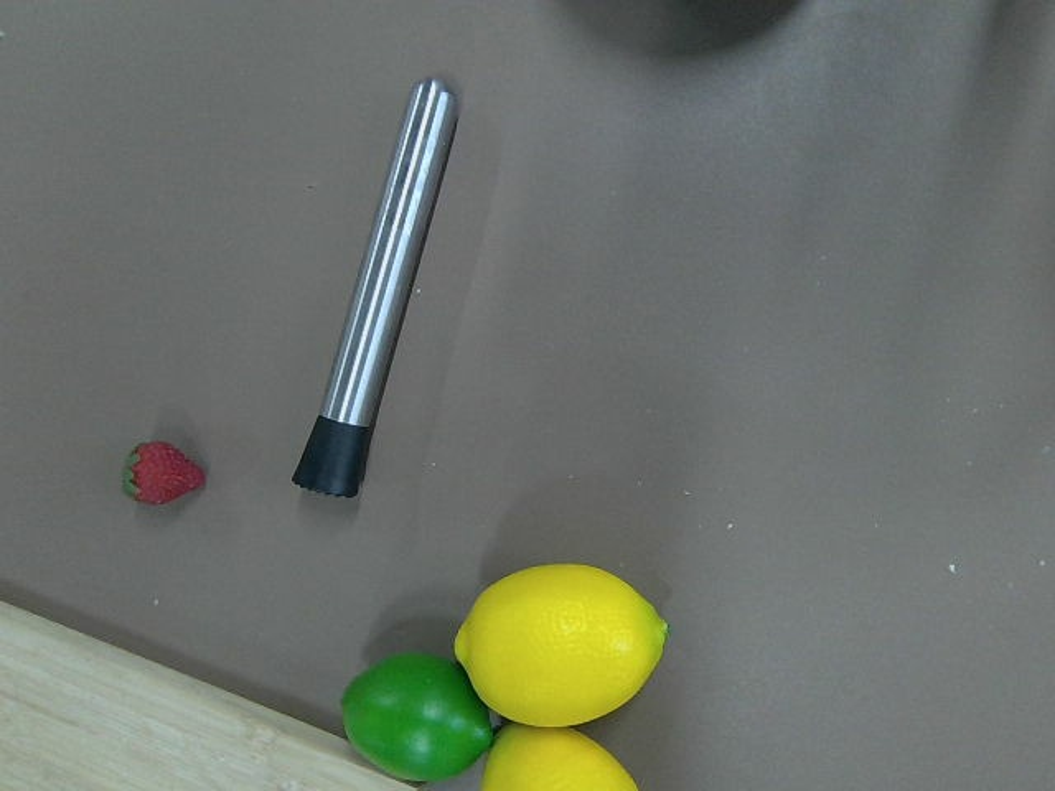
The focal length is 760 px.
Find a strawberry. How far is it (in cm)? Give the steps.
Position in the image: (159, 473)
Endpoints: (164, 442), (164, 501)
Apparent span = 501 - 442 = 59 px
Real span ≈ 3.0 cm
Depth = focal length * real span / apparent span = 760 * 3.0 / 59 = 38.6 cm
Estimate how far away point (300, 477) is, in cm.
36.6
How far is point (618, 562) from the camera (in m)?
0.364
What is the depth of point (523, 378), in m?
0.374
